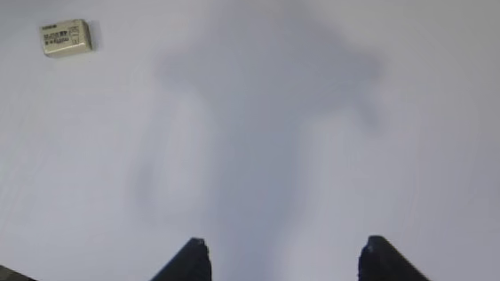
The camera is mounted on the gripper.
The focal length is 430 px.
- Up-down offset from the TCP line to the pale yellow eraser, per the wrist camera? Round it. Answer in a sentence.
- Aligning the fingers with the pale yellow eraser, as seen in the wrist camera, takes a vertical move of 2 cm up.
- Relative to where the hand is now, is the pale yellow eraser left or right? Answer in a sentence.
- For alignment with the pale yellow eraser, the direction of travel is left.
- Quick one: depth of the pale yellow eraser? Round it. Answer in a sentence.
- From the lens, the pale yellow eraser is about 33 cm away.
